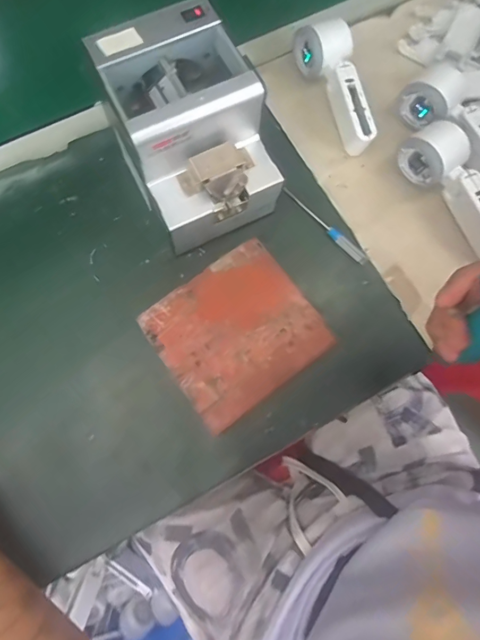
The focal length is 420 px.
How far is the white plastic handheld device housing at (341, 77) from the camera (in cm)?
50.0
